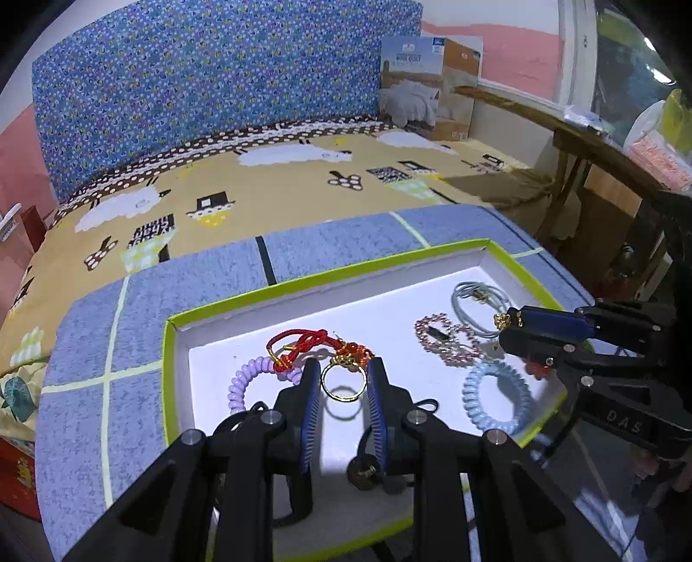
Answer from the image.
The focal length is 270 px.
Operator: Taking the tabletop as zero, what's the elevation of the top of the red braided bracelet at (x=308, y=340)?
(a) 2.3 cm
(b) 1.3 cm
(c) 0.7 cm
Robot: (a)
